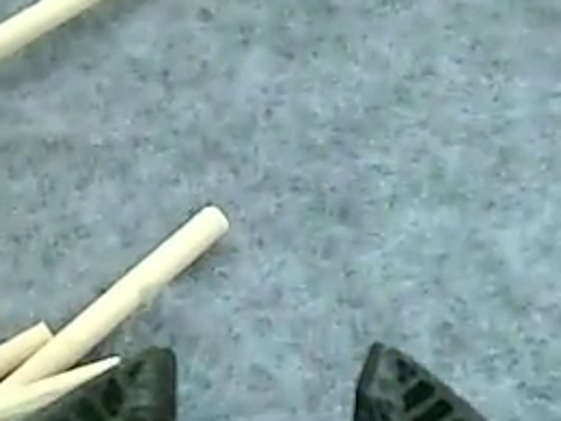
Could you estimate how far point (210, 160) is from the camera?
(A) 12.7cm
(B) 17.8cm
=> B
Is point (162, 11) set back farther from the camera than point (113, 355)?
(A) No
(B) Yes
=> B
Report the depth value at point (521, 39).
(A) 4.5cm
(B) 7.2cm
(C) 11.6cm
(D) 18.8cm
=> D
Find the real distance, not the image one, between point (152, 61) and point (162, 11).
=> 1.1cm.
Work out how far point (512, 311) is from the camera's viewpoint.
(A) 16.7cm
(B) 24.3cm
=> A
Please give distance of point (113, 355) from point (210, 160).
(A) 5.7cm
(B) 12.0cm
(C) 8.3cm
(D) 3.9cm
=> D
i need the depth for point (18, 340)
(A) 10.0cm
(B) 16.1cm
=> B
